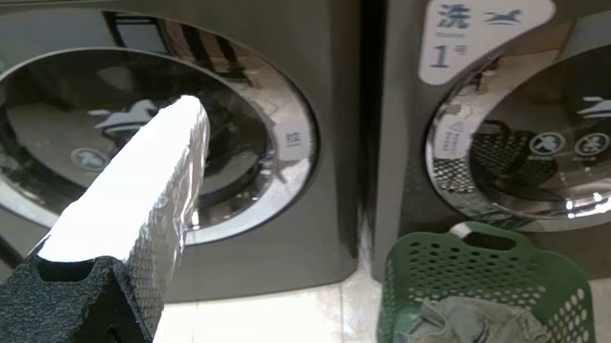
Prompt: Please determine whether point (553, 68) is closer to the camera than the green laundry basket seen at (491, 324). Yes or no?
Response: Yes

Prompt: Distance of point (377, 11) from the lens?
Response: 72.6 cm

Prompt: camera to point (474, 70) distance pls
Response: 70.6 cm

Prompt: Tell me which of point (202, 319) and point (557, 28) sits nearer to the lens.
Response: Point (557, 28)

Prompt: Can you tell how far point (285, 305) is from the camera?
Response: 131.7 cm

